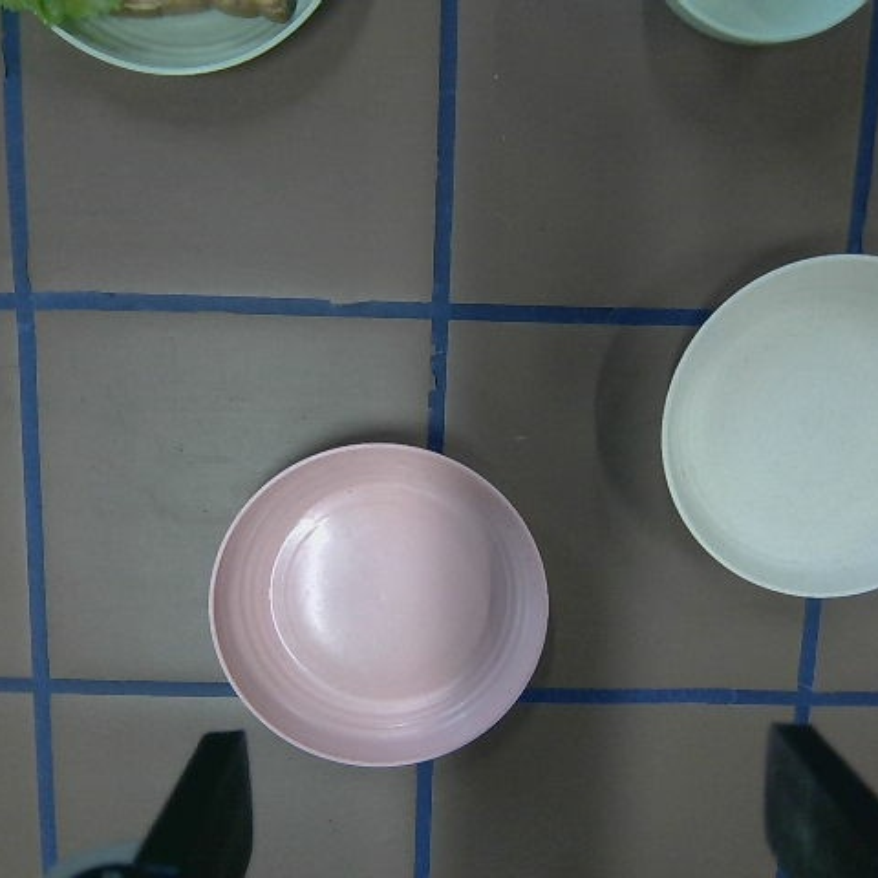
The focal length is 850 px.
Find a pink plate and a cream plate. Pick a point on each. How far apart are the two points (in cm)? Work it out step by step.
Pink plate: pixel (381, 604), depth ~ 52.7 cm
Cream plate: pixel (836, 406), depth ~ 51.1 cm
Offset in the image plane ~ 30.1 cm
Depth offset = 52.7 - 51.1 = 1.6 cm
Total distance = sqrt(offset in the image plane**2 + depth offset**2) = sqrt(30.1**2 + 1.6**2) = 30.1 cm
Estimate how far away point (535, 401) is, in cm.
51.1
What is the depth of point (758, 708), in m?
0.547
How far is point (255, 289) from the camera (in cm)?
49.6
